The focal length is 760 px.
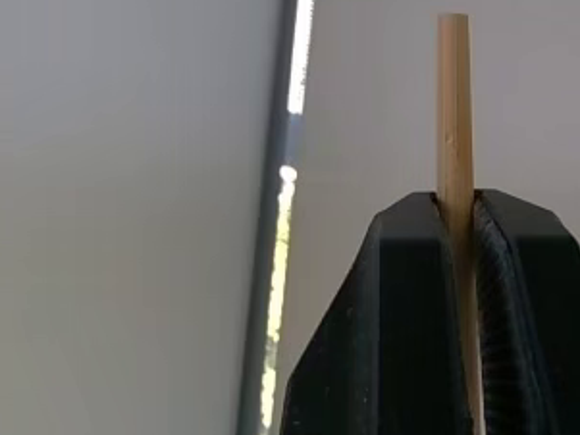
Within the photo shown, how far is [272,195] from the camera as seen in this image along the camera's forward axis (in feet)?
3.01

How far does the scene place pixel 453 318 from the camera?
2.71 inches

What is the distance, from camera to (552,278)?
0.07m

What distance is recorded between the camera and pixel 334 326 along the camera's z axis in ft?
0.24

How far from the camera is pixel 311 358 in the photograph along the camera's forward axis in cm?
7.1

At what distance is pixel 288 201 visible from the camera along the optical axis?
94.0 cm

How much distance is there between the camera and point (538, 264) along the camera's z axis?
7.3 cm

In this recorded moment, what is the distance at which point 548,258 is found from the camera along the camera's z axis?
0.07m

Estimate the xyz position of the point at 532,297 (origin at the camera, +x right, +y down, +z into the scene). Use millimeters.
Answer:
(23, 8, 70)

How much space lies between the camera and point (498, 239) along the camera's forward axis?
0.08 m
